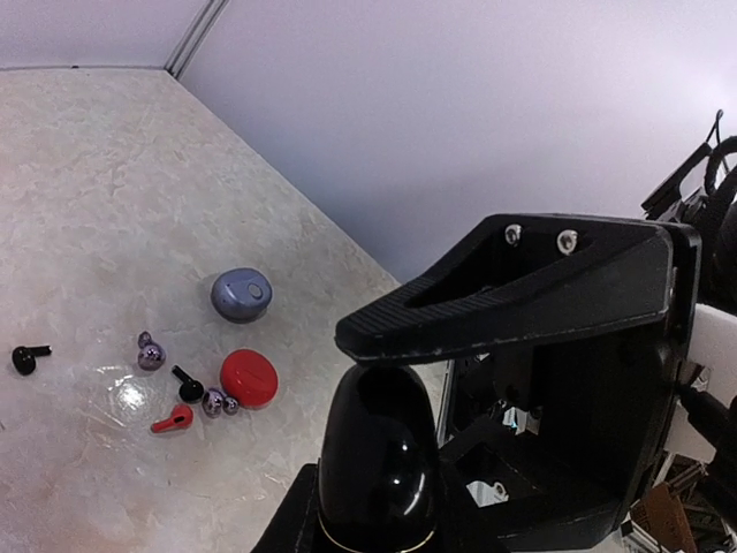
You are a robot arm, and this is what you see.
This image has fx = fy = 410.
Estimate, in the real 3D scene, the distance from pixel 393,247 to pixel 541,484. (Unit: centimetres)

About 63.6cm, straight-line.

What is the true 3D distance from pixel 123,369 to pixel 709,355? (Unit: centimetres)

32.2cm

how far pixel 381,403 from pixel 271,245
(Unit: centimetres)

It's about 42.8cm.

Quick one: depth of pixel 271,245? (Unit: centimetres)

About 48.5cm.

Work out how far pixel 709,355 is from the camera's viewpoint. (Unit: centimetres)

Its depth is about 9.0cm.

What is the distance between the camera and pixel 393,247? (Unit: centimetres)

Depth: 72.9cm.

